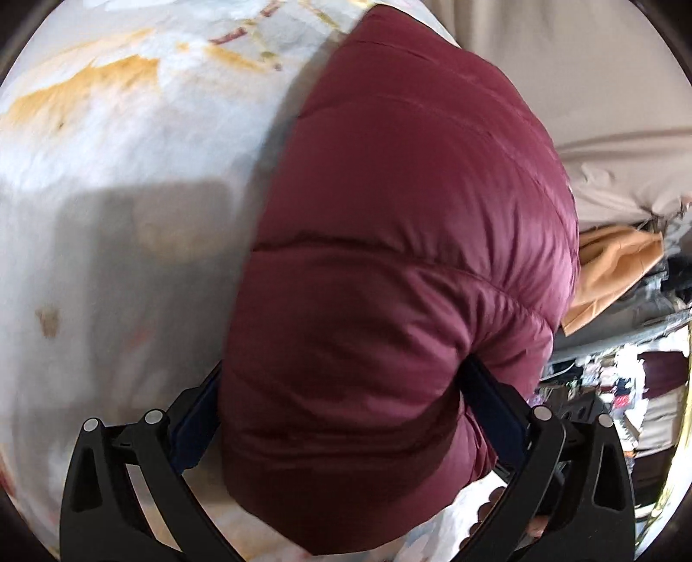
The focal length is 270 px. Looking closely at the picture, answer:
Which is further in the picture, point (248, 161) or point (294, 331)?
point (248, 161)

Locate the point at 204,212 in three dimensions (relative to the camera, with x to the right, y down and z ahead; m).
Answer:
(-0.061, -0.031, 0.101)

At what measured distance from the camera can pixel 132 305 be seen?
0.076 metres

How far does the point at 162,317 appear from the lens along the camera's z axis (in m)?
0.084

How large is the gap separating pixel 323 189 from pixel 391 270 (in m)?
0.033

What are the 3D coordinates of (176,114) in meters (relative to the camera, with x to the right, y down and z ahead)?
(-0.082, -0.082, 0.091)

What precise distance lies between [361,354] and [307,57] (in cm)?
21.6

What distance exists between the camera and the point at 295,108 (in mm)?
139

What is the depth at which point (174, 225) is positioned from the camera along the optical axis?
91mm

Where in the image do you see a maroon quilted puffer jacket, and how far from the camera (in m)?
(411, 215), 0.072 m

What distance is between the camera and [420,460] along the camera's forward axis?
0.076 m

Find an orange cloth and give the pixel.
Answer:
(613,268)

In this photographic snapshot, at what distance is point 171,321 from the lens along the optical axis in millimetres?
87

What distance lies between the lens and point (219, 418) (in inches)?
3.34

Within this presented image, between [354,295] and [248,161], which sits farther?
[248,161]

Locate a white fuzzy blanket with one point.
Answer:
[108,173]

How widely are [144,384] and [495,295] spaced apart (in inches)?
5.23

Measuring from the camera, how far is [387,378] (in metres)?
0.071

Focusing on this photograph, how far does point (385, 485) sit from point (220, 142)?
15.9 cm

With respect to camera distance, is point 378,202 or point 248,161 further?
point 248,161
